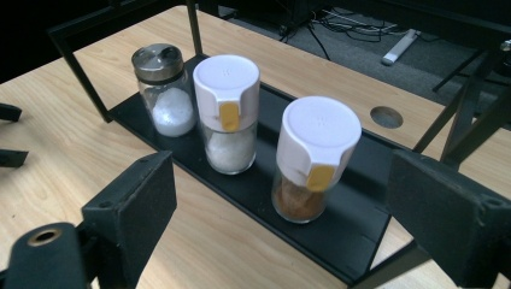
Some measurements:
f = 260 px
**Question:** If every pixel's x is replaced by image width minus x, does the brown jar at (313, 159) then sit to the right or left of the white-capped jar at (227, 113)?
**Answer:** Left.

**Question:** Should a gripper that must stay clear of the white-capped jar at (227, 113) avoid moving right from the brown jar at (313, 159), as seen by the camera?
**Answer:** No.

